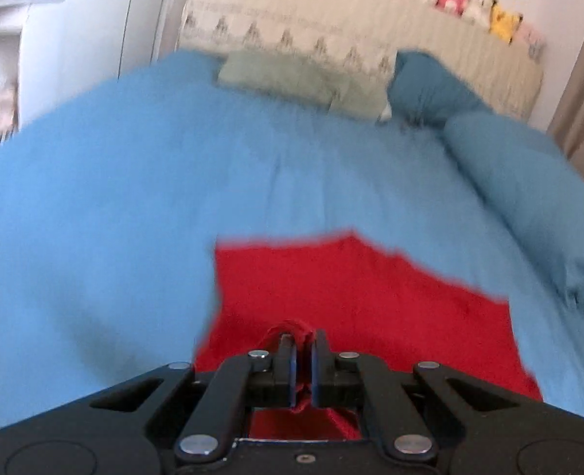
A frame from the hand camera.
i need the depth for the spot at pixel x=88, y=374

Roughly 0.281 m.

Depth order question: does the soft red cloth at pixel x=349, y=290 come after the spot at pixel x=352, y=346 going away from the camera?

Yes

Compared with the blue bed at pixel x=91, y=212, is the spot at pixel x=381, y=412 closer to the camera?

Yes

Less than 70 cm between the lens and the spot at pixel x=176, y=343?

Yes

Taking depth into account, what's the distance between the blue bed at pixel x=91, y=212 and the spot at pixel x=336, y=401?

Estimated: 0.484 m.

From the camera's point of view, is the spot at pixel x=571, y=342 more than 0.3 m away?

Yes

